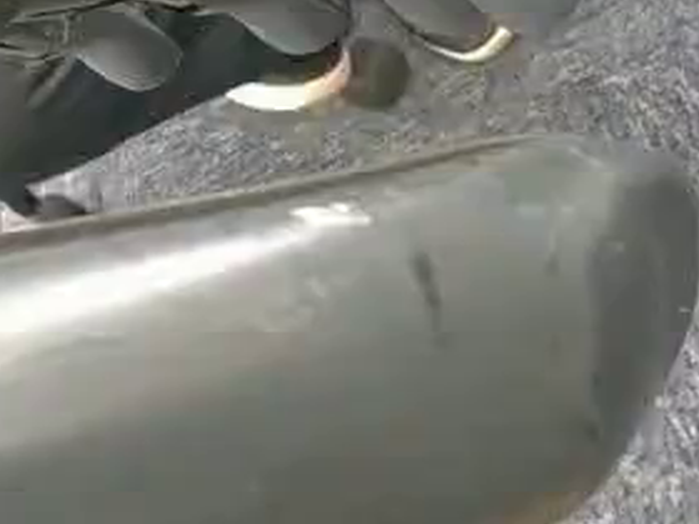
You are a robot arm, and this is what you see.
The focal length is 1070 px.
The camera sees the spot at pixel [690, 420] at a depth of 62.7 centimeters.
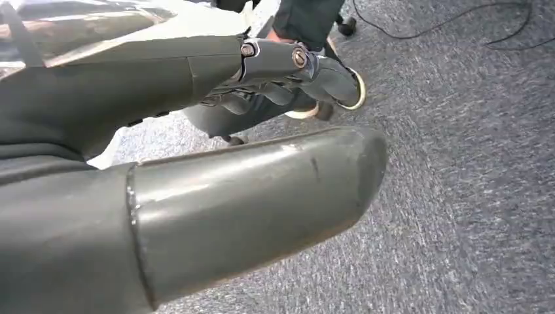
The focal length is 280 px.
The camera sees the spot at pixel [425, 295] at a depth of 50.8 centimeters.
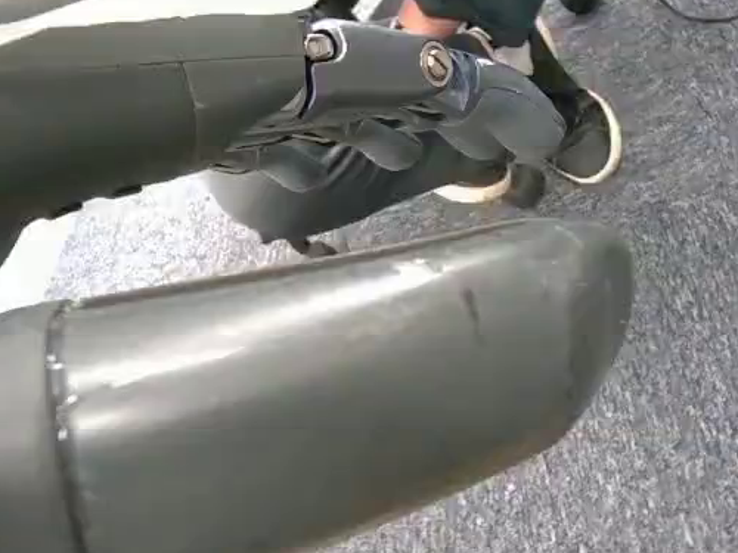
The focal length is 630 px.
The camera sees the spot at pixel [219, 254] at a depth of 110.3 centimeters.
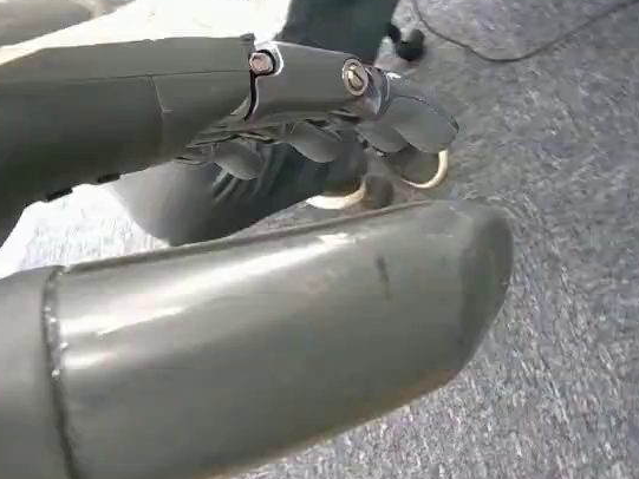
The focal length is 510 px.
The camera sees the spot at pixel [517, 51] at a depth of 82.5 centimeters.
